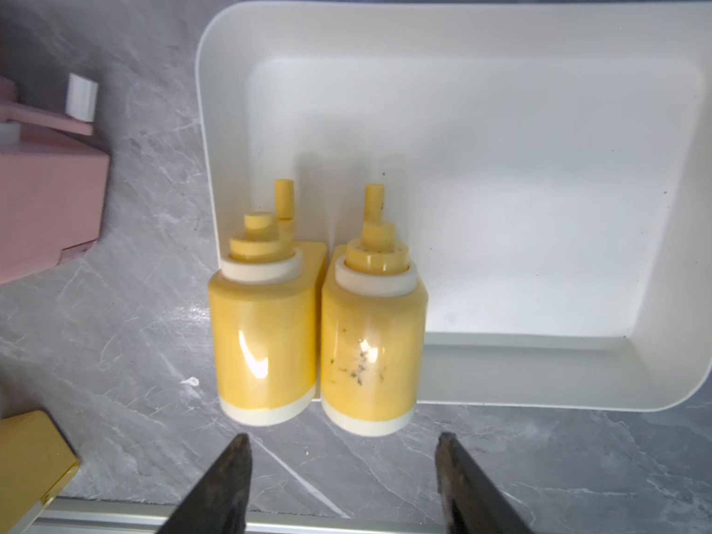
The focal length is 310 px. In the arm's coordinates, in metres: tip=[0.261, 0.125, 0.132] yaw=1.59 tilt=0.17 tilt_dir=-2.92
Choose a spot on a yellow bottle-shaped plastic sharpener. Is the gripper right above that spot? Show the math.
Yellow bottle-shaped plastic sharpener: pixel (374, 289)
Spot straight below the gripper: (349, 380)
Error right in the image: about 0.009 m
Error up in the image: about 0.035 m
Image right, in the arm's axes = (cos(yaw), sin(yaw)) = (cos(1.59), sin(1.59)) = (-0.019, 1.000)
Image up, in the arm's axes = (-sin(yaw), cos(yaw)) = (-1.000, -0.019)
Move = error right * image right + error up * image up = 0.009 * (-0.019, 1.000) + 0.035 * (-1.000, -0.019) = (-0.035, 0.008) m
Goal = tip + move = (0.261, 0.125) + (-0.035, 0.008) = (0.226, 0.133) m
Length of the move = sqrt((-0.035)^2 + 0.008^2) = 0.036 m
Lined up (within 0.02 m)? 0.036 >= 0.02, so no
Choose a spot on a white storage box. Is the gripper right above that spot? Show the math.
White storage box: pixel (575, 142)
Spot straight below the gripper: (349, 380)
Error right in the image: about 0.125 m
Error up in the image: about 0.091 m
Image right, in the arm's axes = (cos(yaw), sin(yaw)) = (cos(1.59), sin(1.59)) = (-0.019, 1.000)
Image up, in the arm's axes = (-sin(yaw), cos(yaw)) = (-1.000, -0.019)
Move = error right * image right + error up * image up = 0.125 * (-0.019, 1.000) + 0.091 * (-1.000, -0.019) = (-0.093, 0.123) m
Goal = tip + move = (0.261, 0.125) + (-0.093, 0.123) = (0.168, 0.248) m
Length of the move = sqrt((-0.093)^2 + 0.123^2) = 0.154 m
Lined up (within 0.02 m)? 0.154 >= 0.02, so no
